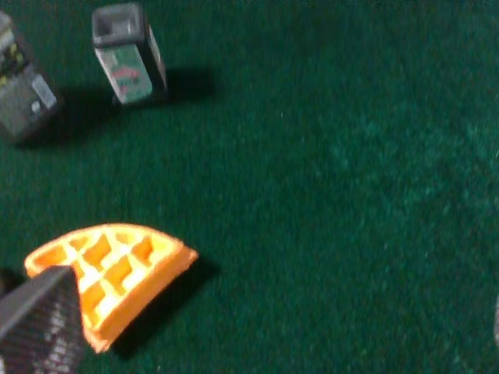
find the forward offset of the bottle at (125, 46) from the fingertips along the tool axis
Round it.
Roughly 33 cm.
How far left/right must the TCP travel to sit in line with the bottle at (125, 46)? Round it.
It comes to 12 cm left.
